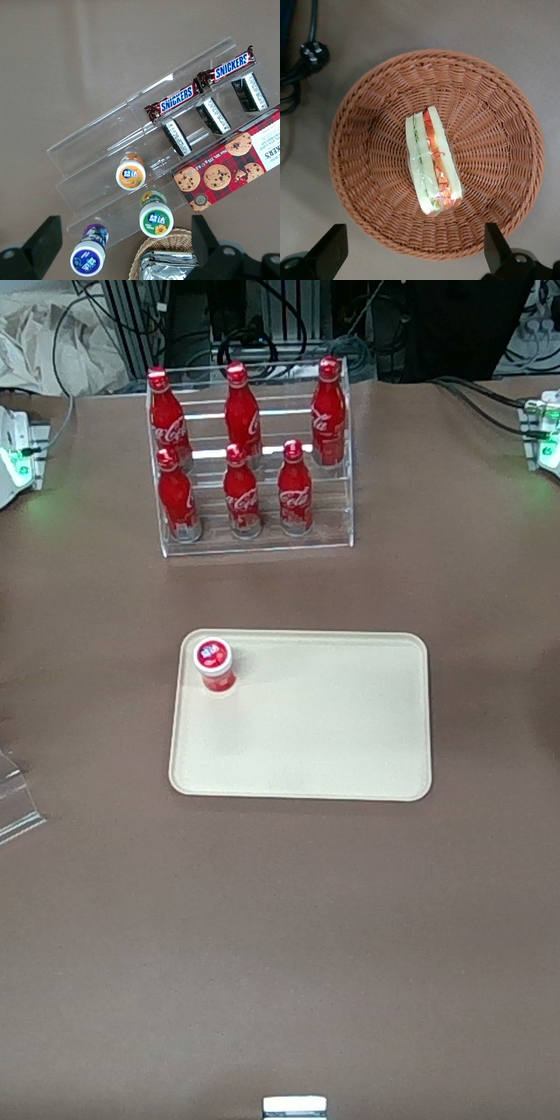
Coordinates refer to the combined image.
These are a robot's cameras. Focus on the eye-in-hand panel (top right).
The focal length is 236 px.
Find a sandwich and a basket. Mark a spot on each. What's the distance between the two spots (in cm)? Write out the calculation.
Sandwich: at (433, 160), depth ≈ 29.8 cm
Basket: at (499, 116), depth ≈ 34.2 cm
Gap across the image ≈ 11.2 cm
Depth gap = 34.2 - 29.8 = 4.4 cm
Total distance = √(gap across the image² + depth gap²) = √(11.2² + 4.4²) = 12.0 cm
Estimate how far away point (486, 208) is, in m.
0.366
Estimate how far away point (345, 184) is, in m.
0.334
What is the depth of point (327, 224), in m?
0.411
